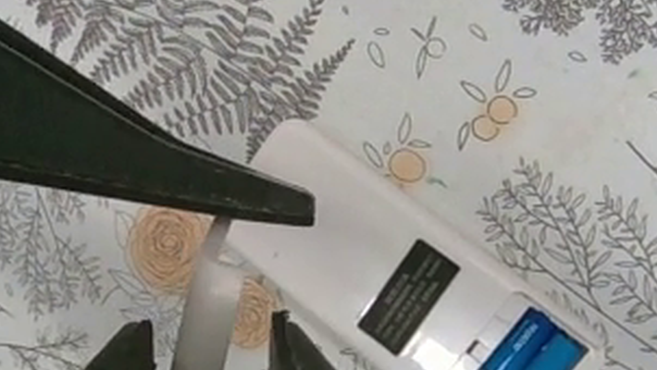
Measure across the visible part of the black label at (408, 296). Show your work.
Actual span ≈ 3.6 cm
Edge pixels: (376, 341), (440, 253)
Apparent span = √((440 - 376)² + (341 - 253)²) = 109 px
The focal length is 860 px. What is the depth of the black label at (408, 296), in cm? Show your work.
Distance from the camera = focal length · actual span / apparent span = 860 · 3.6 / 109 = 28.4 cm
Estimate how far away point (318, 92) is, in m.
0.313
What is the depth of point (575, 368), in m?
0.265
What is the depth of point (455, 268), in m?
0.276
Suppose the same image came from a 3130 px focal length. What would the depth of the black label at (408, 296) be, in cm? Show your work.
Distance from the camera = focal length · actual span / apparent span = 3130 · 3.6 / 109 = 103.4 cm
